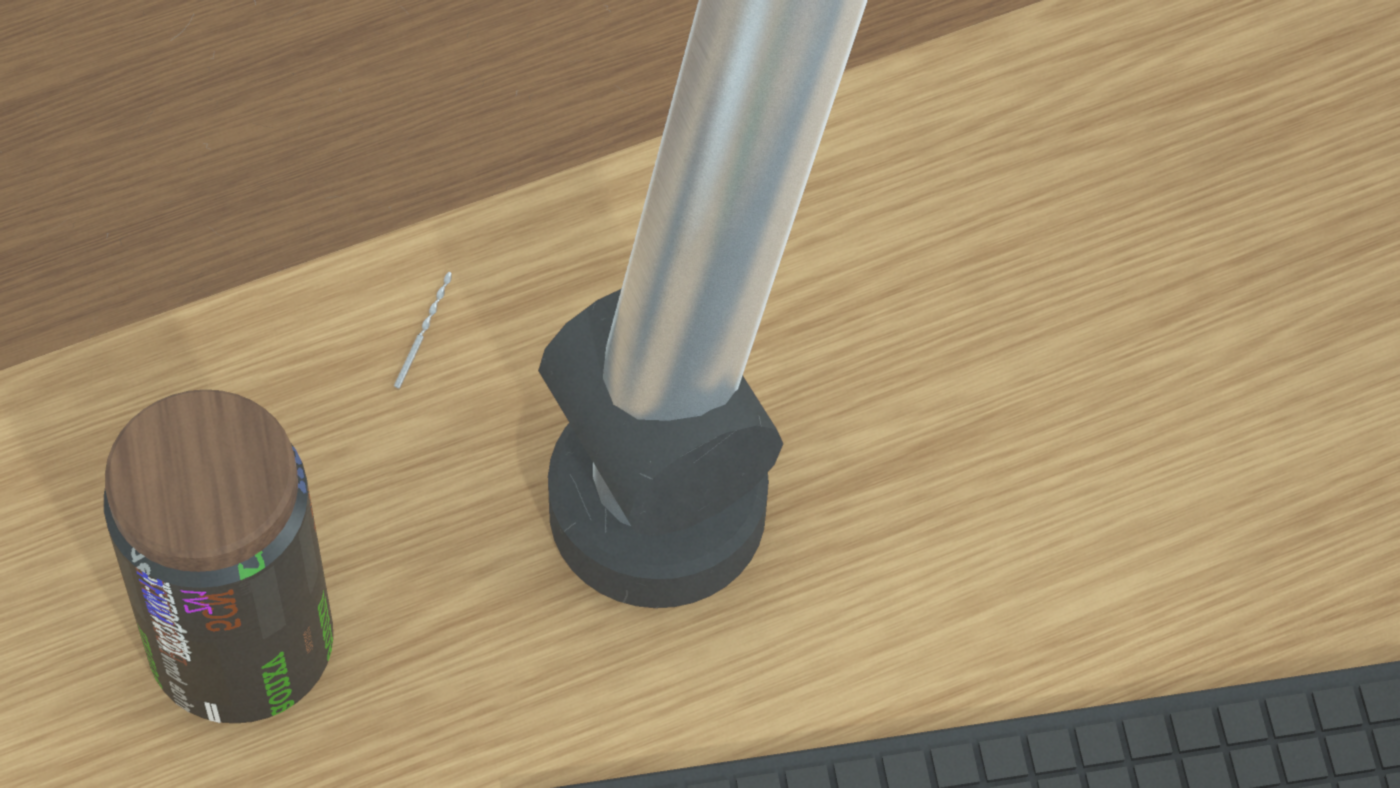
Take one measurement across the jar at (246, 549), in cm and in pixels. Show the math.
Physical size ≈ 7.1 cm
Edges: (123, 580), (316, 532)
Apparent size = √((316 - 123)² + (580 - 532)²) = 199 px
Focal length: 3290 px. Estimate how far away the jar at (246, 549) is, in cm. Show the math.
Depth = focal length × physical size / apparent size = 3290 × 7.1 / 199 = 117.4 cm
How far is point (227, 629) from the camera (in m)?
1.200
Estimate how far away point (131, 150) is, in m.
2.500
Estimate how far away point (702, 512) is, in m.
1.257
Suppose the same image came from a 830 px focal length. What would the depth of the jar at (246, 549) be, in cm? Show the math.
Depth = focal length × physical size / apparent size = 830 × 7.1 / 199 = 29.6 cm
